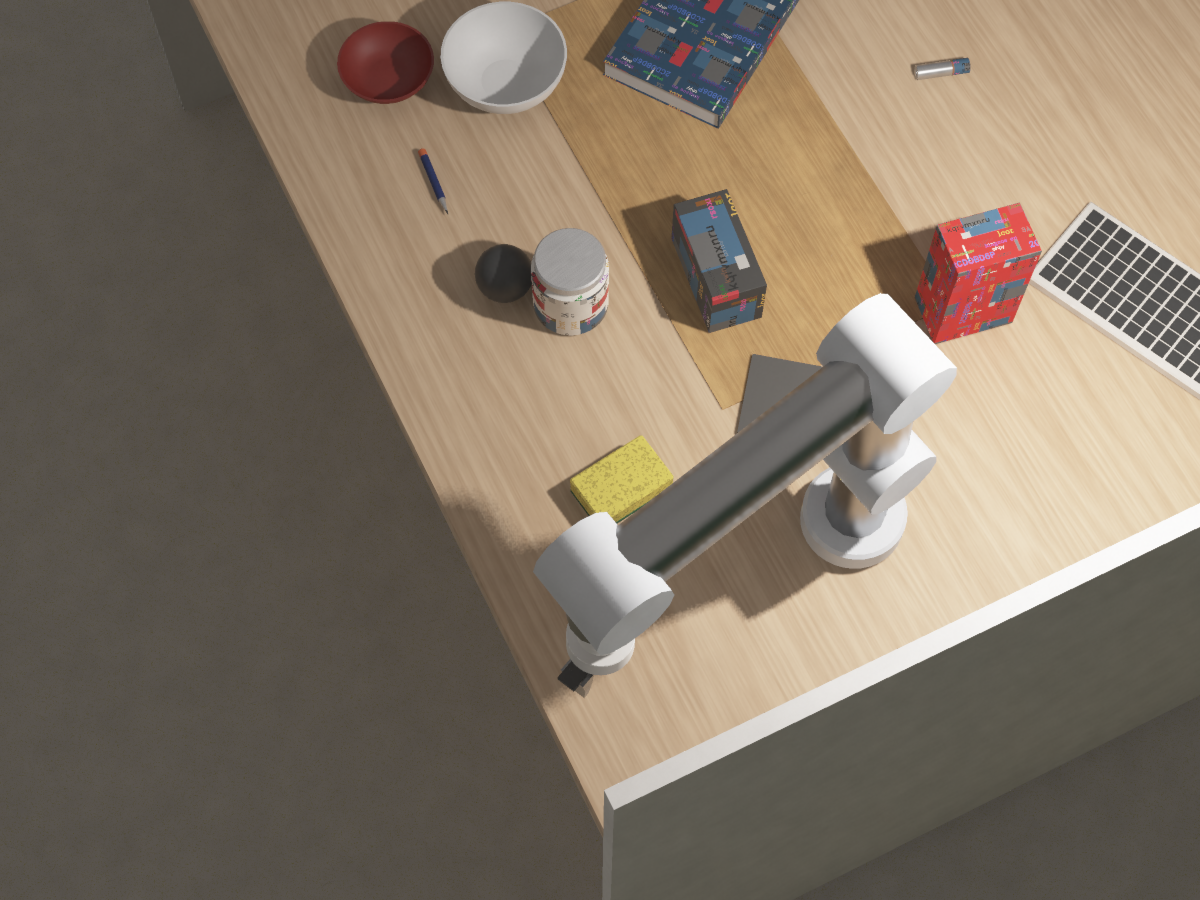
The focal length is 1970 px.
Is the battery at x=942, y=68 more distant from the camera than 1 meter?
yes
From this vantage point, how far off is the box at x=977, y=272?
2.10 meters
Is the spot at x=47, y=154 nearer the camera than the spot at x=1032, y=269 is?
no
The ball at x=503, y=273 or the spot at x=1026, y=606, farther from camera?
the ball at x=503, y=273
